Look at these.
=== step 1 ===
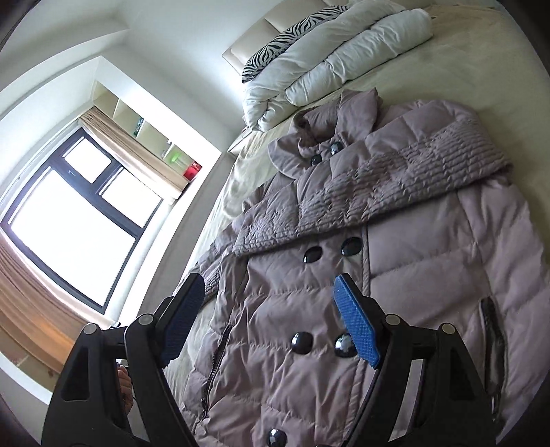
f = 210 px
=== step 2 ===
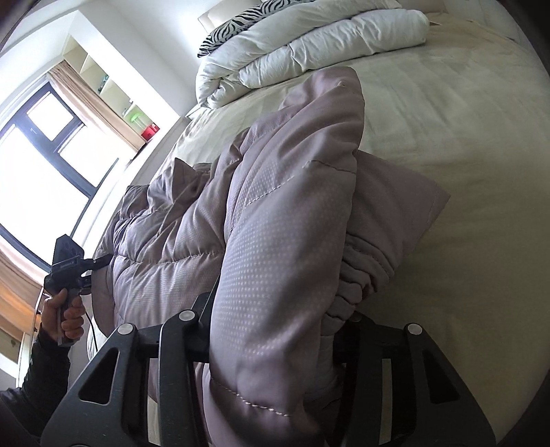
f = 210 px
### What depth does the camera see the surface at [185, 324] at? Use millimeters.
72 mm

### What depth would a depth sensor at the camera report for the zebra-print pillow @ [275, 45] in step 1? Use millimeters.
659 mm

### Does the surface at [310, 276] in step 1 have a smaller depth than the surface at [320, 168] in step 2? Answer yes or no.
no

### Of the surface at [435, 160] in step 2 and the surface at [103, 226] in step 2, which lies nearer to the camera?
the surface at [435, 160] in step 2

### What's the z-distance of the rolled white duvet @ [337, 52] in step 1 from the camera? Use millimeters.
575 mm

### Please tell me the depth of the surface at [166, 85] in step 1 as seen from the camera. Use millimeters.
1661 mm

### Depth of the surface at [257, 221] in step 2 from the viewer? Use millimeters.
79 mm

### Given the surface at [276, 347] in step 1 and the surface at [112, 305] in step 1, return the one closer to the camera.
the surface at [276, 347] in step 1

